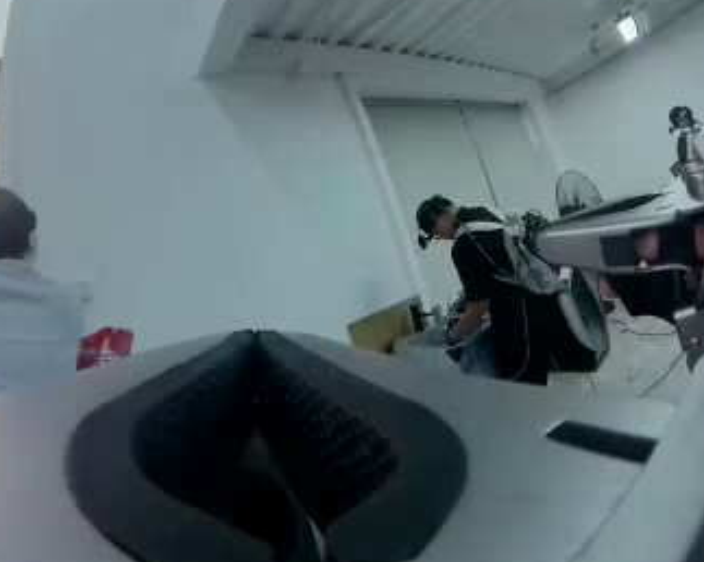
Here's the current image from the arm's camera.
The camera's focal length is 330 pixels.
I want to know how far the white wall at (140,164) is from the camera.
around 138 cm
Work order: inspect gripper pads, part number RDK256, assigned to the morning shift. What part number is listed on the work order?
RDK256
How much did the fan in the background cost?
The photo doesn't show what the fan cost, so I can't tell.
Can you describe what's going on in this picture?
Beyond a dark gripper in the foreground, a person in dark clothes with gear on their head and back leans over something in a white-walled room, while another person is partly visible at the left edge.
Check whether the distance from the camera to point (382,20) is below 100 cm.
no
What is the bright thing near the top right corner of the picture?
A light fixture
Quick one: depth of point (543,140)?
around 474 cm
